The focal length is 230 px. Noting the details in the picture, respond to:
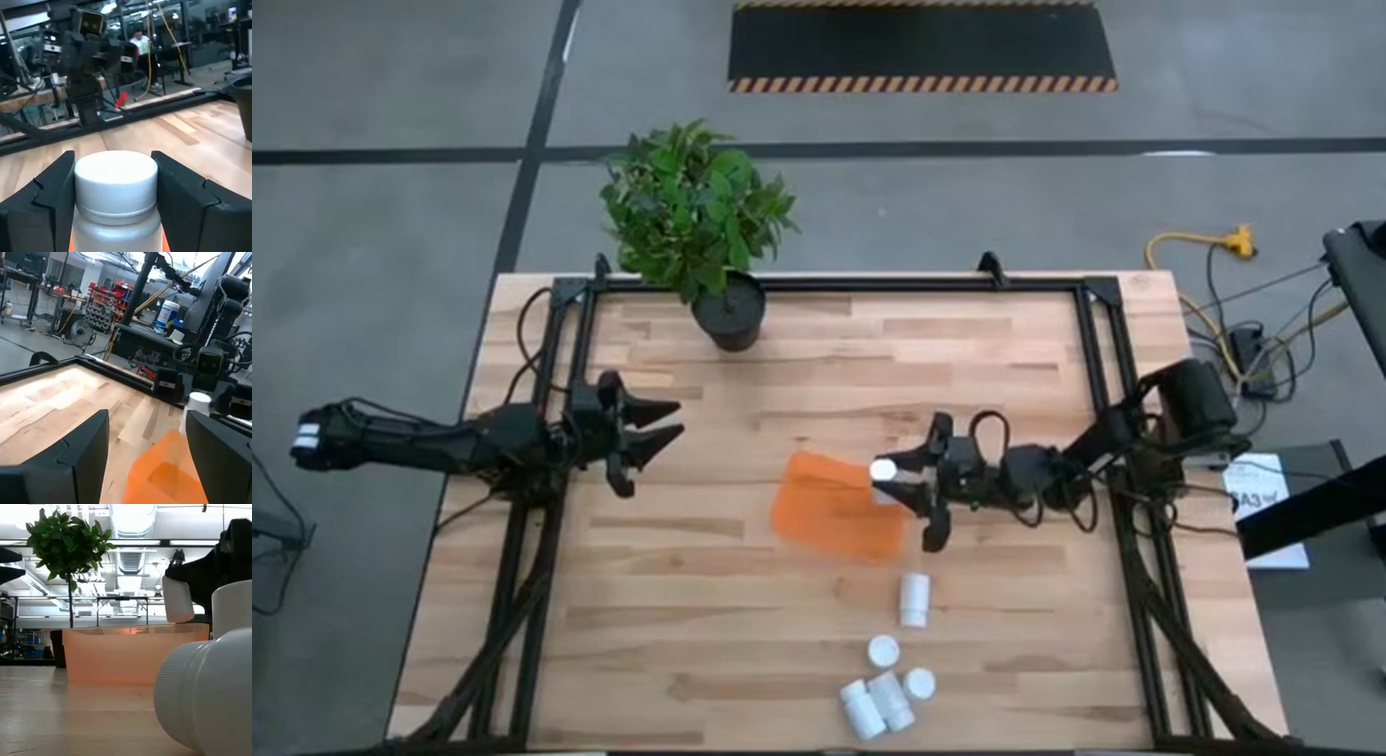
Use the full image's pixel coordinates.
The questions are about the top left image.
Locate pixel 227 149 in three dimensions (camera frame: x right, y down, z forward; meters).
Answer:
(0.170, 0.040, 0.410)

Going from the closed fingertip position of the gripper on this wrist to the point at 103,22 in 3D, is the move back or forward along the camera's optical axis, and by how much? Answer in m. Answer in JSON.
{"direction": "forward", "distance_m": 0.302}

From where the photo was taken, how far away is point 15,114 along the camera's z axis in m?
1.48

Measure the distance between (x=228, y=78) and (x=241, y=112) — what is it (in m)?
3.49

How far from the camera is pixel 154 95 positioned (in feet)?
11.41

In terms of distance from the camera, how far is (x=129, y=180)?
0.277ft

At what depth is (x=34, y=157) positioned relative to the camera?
0.51 metres

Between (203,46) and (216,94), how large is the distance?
3.78 meters

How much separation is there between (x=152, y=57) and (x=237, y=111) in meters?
3.22

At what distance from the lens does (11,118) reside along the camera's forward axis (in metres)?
0.54

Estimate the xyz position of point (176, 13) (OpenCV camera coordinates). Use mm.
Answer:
(791, -1822, 3795)

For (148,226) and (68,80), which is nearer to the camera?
(148,226)

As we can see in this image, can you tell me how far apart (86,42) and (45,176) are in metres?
0.35

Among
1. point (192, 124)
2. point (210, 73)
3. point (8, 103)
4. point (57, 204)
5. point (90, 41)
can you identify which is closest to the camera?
point (57, 204)

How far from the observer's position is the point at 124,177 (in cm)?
8.7

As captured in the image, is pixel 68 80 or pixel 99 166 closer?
pixel 99 166

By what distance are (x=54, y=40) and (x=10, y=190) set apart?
0.910ft

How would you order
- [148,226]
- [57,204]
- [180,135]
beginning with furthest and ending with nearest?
[180,135], [148,226], [57,204]

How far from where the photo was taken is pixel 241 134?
454mm

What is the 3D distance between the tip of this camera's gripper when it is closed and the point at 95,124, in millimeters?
498

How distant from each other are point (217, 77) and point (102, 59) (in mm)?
3648

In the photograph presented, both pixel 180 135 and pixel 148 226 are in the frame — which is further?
pixel 180 135

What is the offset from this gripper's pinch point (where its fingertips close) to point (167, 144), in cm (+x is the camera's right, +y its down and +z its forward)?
(8.5, 1.8, 35.8)

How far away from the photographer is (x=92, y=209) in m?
0.09

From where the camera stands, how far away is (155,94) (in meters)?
3.49

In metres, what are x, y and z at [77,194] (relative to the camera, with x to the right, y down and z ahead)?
(-0.020, 0.028, 0.091)

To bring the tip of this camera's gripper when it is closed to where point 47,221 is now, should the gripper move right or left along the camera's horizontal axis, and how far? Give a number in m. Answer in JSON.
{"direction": "left", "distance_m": 0.017}
